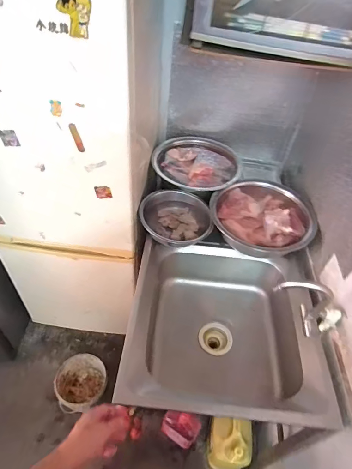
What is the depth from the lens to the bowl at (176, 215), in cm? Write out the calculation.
Edge pixels: (139, 219), (211, 219)
Actual size across the view ≈ 23.6 cm
Apparent size = 211 - 139 = 72 px
Focal length ≈ 310 px
Distance = focal length × actual size / apparent size = 310 × 23.6 / 72 = 101.6 cm
